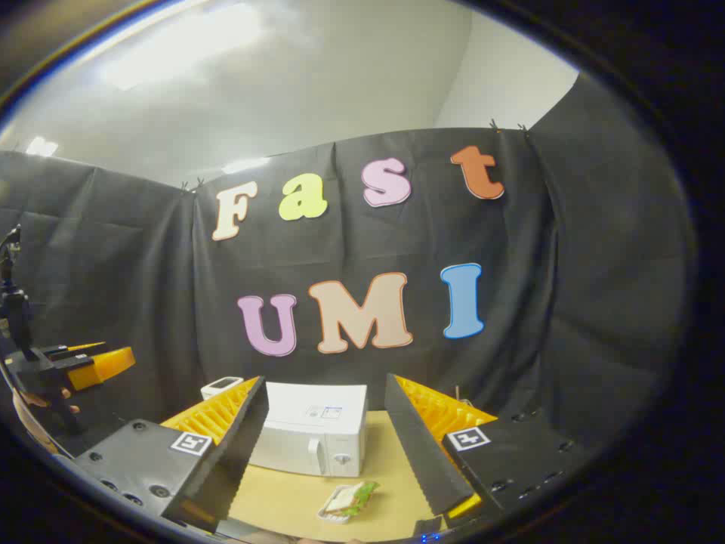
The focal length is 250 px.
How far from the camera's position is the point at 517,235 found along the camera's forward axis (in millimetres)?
800

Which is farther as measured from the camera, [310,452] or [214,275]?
[214,275]

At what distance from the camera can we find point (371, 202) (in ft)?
2.952

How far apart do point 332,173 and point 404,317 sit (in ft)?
2.344

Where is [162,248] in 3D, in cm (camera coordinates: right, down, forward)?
(-92.5, -13.3, 84.7)

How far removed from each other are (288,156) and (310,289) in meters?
0.723

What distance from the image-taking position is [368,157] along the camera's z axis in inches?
36.34

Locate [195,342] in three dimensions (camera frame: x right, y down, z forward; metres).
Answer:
(-0.813, 0.402, 0.947)

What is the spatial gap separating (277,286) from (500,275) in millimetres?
875

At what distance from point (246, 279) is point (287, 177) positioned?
0.553m

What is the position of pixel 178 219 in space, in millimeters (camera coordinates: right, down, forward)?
(-943, -326, 969)

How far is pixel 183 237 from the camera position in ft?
3.245

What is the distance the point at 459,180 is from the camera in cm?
84.9

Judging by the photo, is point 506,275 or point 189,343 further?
point 189,343

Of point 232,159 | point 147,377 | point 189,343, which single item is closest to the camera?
point 147,377

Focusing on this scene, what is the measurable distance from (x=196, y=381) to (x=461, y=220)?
144.8 centimetres

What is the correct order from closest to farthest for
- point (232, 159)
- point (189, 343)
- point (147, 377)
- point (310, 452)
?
point (310, 452)
point (147, 377)
point (189, 343)
point (232, 159)

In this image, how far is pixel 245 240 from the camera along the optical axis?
982 millimetres

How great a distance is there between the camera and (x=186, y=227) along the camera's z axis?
100.7cm

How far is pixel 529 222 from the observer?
79.1cm

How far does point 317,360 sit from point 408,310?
1.365 ft

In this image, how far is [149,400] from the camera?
1.909 ft
